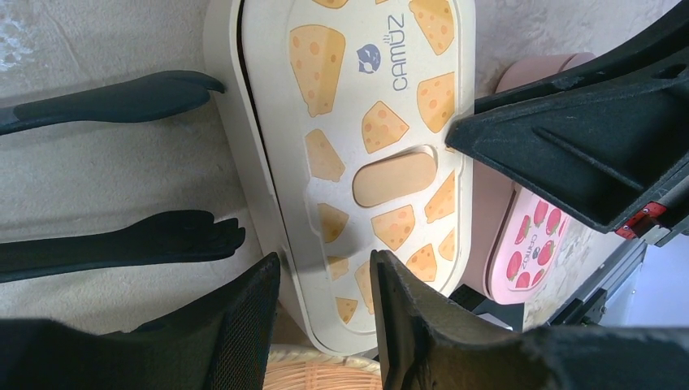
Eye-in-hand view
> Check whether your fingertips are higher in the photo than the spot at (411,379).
yes
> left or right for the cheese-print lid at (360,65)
right
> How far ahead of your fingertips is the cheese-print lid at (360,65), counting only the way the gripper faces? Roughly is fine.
4 centimetres
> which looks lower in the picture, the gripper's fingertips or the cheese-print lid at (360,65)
the gripper's fingertips
